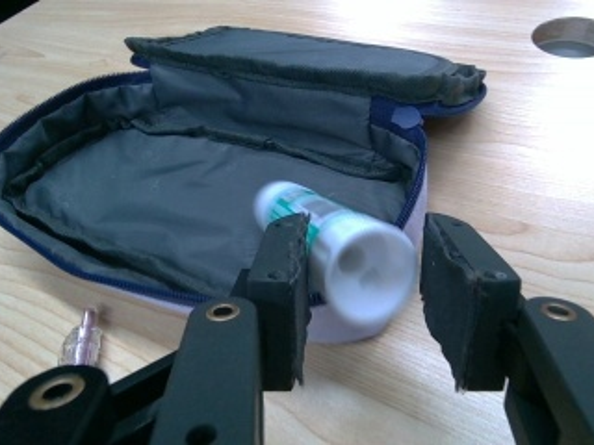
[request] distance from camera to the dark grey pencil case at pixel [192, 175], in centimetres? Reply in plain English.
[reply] Along the camera's viewing axis, the dark grey pencil case at pixel [192, 175] is 23.3 cm out.
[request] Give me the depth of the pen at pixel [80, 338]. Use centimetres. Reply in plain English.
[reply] The pen at pixel [80, 338] appears at a camera distance of 18.1 cm.
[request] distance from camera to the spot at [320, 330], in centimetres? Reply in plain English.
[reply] The camera sees the spot at [320, 330] at a depth of 15.4 cm.
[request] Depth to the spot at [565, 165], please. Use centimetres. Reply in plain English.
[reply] The spot at [565, 165] appears at a camera distance of 18.6 cm.
